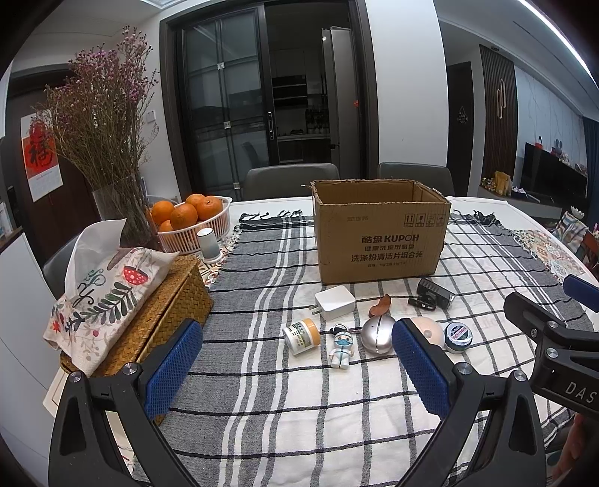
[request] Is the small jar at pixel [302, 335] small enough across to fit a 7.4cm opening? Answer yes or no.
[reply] yes
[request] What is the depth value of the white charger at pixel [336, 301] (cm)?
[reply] 34.4cm
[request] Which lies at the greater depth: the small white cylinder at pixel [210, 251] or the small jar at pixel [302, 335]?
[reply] the small white cylinder
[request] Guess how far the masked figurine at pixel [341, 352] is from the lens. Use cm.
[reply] 27.0cm
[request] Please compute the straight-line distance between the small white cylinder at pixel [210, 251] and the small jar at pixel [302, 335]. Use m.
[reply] 0.315m
